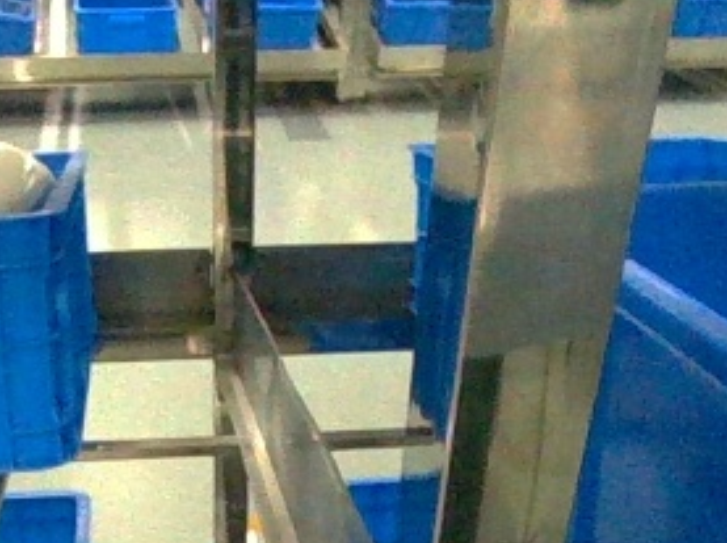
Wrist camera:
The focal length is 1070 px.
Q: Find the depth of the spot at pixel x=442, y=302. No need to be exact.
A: 29 cm.
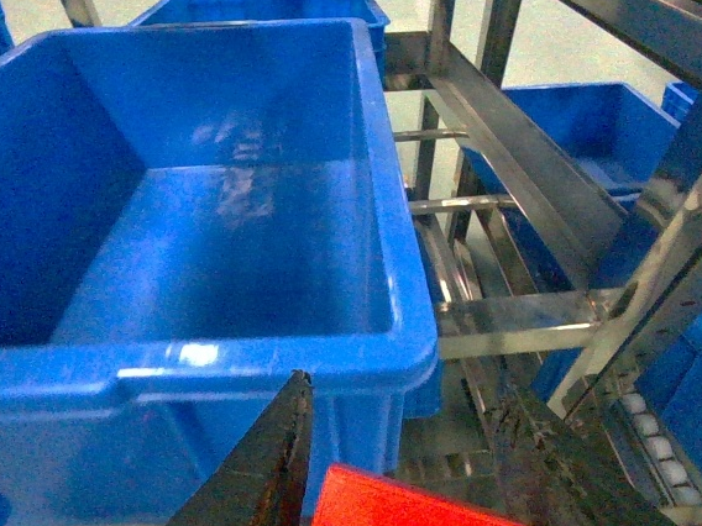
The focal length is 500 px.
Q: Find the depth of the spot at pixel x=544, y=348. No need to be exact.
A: 44 cm.
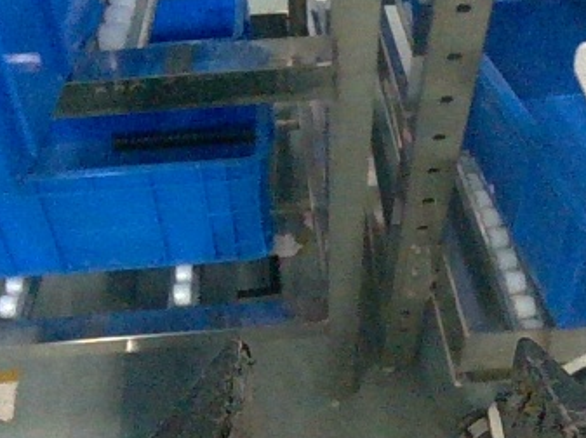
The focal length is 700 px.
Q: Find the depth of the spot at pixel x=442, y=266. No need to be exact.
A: 85 cm.
